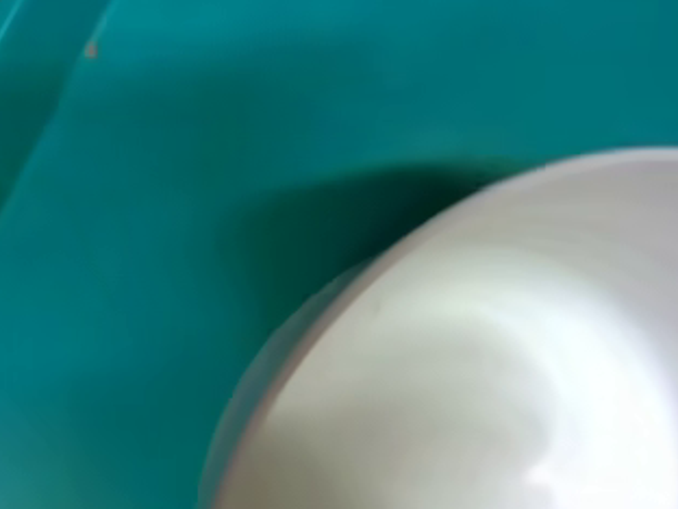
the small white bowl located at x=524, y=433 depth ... 5.7 in
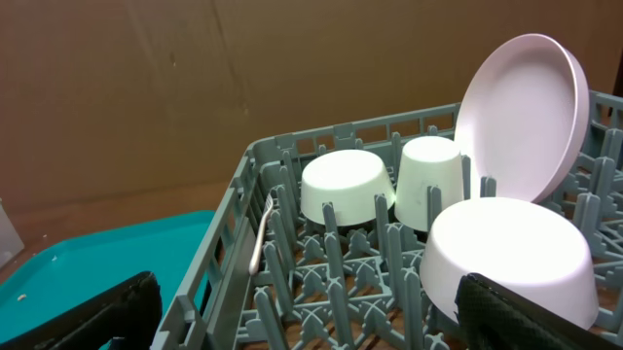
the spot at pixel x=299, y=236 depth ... 16.3 in
